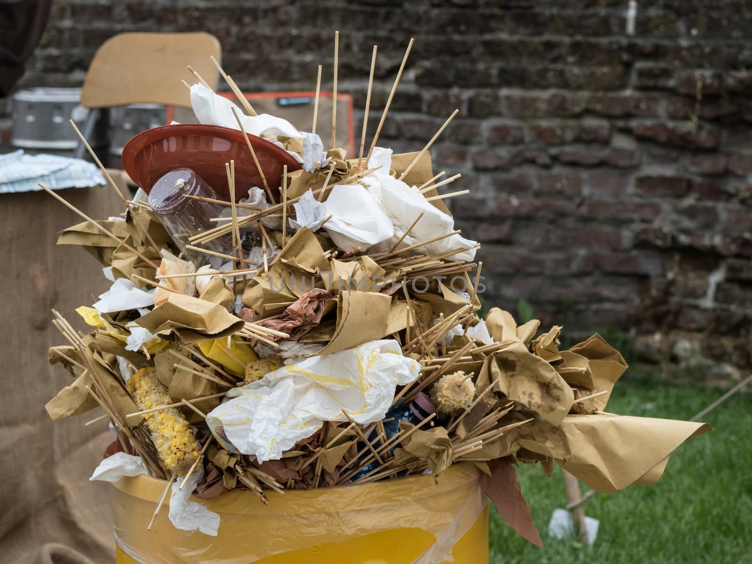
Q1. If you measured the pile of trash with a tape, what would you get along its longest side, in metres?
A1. 0.90 meters

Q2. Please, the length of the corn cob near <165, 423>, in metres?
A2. 0.14 meters

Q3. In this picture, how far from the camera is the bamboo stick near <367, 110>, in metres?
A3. 1.56 meters

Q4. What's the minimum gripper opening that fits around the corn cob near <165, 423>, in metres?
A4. 0.05 meters

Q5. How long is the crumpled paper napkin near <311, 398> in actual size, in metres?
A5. 0.27 meters

